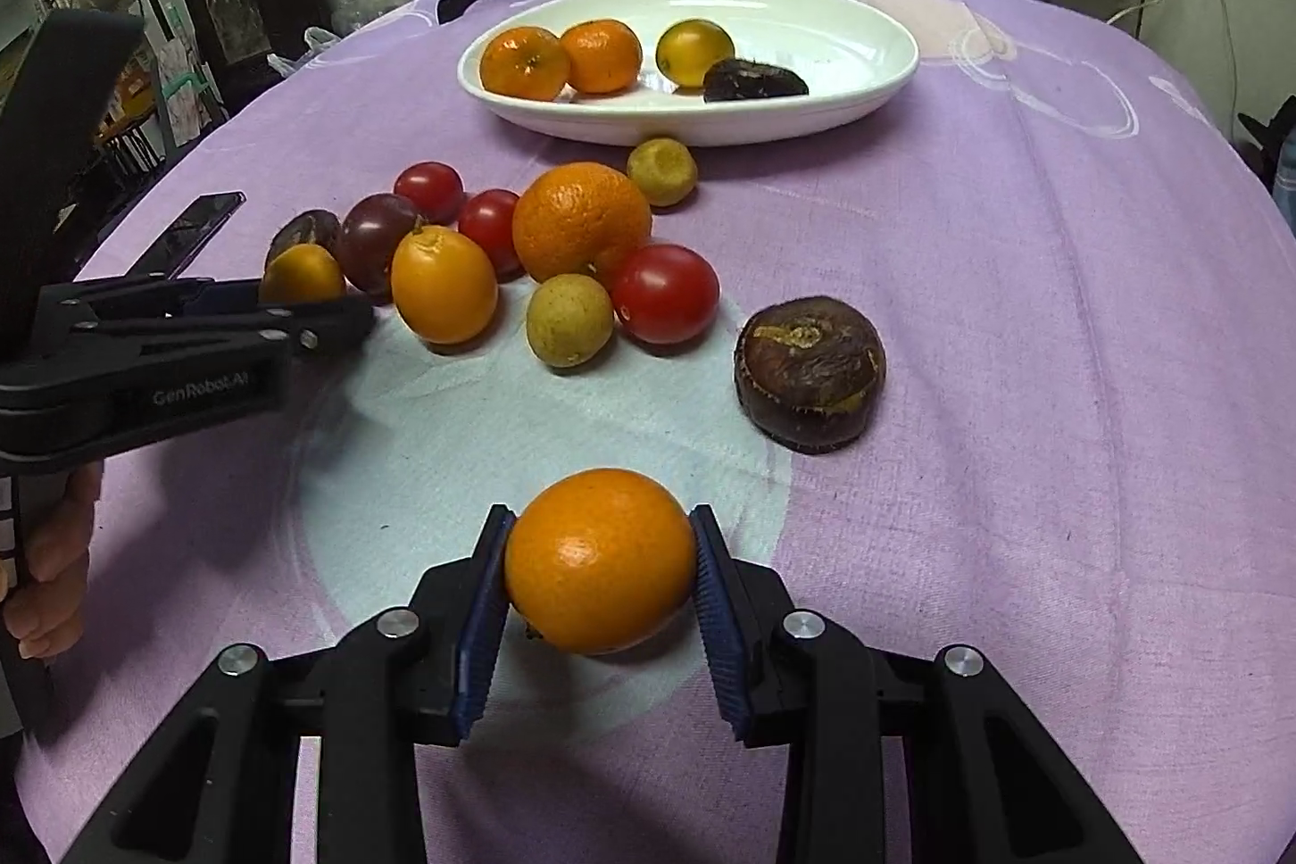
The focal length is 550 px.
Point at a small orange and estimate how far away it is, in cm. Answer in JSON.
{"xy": [602, 560], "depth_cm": 9.2}
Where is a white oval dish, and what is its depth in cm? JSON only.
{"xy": [850, 70], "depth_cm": 25.2}
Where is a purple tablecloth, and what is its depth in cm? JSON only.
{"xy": [1044, 307], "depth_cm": 14.7}
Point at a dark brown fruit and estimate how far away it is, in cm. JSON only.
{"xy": [810, 372], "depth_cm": 12.7}
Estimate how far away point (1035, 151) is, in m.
0.19
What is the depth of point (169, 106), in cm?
127.9
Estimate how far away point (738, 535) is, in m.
0.13
